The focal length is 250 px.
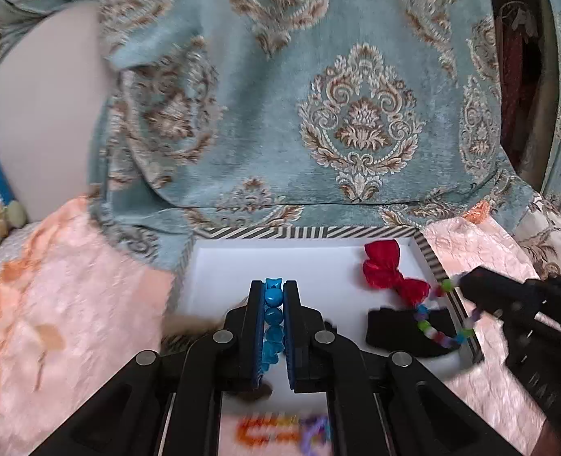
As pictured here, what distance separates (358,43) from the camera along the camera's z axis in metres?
0.312

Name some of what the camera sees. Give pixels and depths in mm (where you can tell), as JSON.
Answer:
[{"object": "blue bead bracelet", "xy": [273, 317]}, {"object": "black pouch", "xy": [405, 331], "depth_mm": 221}, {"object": "teal patterned cushion", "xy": [316, 94], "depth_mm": 340}, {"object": "striped box", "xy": [308, 232], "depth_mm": 335}]

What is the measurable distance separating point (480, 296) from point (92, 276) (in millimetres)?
441

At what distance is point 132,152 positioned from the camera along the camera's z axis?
311 mm

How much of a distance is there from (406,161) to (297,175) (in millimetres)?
194

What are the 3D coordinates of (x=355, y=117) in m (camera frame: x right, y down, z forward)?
(0.120, -0.175, 0.357)

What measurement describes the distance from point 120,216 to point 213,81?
0.257m

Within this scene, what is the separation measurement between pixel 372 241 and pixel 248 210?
0.190m

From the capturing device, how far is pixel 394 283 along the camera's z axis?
0.934ft

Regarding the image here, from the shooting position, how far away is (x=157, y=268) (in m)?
0.310

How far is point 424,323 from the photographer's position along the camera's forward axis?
0.214m

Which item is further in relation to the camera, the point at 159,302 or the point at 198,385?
the point at 159,302

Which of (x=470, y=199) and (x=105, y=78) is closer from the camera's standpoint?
(x=105, y=78)

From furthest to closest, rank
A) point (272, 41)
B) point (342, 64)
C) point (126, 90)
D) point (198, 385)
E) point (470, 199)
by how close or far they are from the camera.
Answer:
point (470, 199), point (342, 64), point (272, 41), point (126, 90), point (198, 385)

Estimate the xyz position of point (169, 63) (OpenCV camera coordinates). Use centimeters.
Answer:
(-16.2, -24.1, 28.1)

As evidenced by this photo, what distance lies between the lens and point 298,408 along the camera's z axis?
18.6 cm

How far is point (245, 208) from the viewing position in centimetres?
37.1

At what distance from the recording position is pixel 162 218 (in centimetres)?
36.0
